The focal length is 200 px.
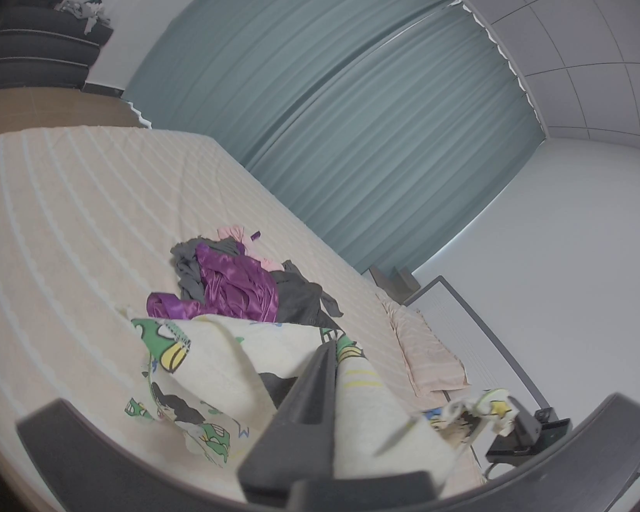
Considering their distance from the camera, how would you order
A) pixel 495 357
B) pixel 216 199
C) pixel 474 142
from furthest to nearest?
pixel 474 142 → pixel 495 357 → pixel 216 199

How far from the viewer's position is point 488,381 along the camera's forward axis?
76.5cm

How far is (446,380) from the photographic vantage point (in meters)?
0.821

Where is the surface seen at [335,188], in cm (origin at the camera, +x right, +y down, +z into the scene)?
(11.4, -52.7, 150.0)

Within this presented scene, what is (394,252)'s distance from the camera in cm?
175.9

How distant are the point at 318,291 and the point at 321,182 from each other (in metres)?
1.164

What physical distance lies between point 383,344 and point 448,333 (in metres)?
0.646

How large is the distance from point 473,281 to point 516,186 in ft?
3.716

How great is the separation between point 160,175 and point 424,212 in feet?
5.860

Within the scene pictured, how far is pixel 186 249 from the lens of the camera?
36.9cm

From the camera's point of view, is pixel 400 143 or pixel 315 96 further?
pixel 400 143

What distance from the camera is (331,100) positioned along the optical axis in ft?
3.943

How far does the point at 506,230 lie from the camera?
1.212m

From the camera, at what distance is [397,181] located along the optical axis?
1466mm

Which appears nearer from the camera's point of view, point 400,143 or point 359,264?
point 400,143

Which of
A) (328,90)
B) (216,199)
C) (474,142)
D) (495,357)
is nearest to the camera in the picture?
(216,199)

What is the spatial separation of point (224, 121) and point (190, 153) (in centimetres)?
79.1

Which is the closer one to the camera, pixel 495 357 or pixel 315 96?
pixel 495 357

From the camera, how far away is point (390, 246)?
173.1 cm

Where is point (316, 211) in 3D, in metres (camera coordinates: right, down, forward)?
(-0.032, -0.360, 1.583)

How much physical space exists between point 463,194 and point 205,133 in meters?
2.265

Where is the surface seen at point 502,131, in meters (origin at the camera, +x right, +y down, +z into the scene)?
(1.685, -1.142, 1.191)

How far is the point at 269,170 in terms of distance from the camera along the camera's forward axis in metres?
1.440
